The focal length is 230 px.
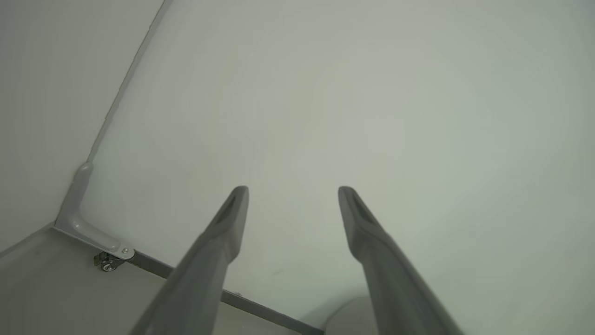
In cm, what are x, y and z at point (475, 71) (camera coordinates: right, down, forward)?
(46.3, -23.5, 57.5)

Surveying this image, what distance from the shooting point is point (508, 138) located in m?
0.636

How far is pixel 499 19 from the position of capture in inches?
21.31

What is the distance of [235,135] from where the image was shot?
57.6 centimetres

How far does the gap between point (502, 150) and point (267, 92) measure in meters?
0.685

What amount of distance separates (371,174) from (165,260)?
0.635 metres

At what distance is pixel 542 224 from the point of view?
2.439ft

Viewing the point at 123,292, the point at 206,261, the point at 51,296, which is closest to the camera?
the point at 206,261

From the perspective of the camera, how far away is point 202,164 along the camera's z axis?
0.588 metres

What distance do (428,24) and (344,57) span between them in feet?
0.717

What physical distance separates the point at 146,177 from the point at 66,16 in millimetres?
376

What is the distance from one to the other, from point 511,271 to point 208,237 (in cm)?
113.1

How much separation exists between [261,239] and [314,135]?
0.338 metres

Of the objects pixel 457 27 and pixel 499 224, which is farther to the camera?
pixel 499 224

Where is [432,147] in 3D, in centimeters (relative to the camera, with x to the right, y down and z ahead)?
(37.3, -4.2, 62.7)

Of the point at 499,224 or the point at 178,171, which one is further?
the point at 499,224

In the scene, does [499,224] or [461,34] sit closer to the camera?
[461,34]

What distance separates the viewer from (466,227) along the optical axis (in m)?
0.712

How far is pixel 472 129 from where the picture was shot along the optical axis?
620mm

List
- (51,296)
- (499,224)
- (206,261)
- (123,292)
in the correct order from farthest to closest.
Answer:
(499,224) > (123,292) > (51,296) > (206,261)

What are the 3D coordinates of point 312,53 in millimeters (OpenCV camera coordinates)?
(37, -255, 536)

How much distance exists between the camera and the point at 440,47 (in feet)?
1.814

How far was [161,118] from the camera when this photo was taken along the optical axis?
54.5 cm
